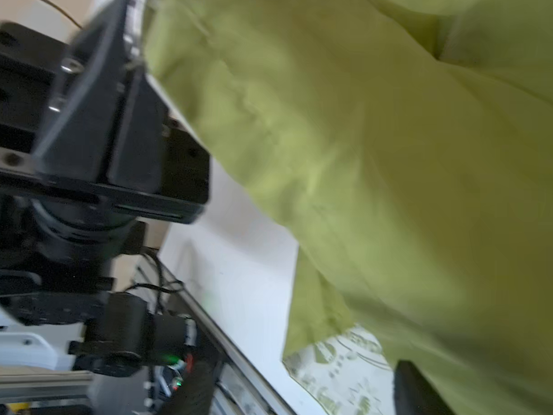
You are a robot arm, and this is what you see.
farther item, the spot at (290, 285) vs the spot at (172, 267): spot at (172, 267)
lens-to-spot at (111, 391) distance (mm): 599
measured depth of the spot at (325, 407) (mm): 269
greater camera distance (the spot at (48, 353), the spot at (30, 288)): spot at (48, 353)
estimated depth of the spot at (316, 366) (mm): 289
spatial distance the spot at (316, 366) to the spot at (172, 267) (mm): 385
